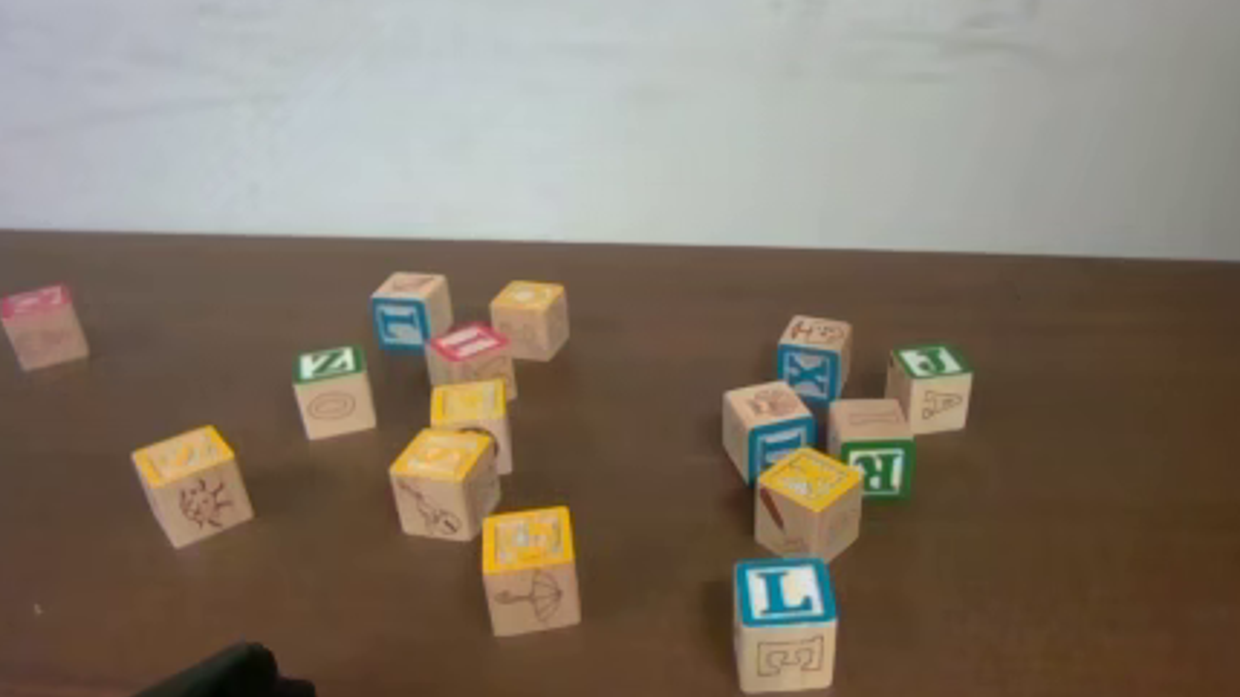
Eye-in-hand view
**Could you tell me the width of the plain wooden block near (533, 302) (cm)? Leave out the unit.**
4.0

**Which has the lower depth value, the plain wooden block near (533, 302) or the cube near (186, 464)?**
cube

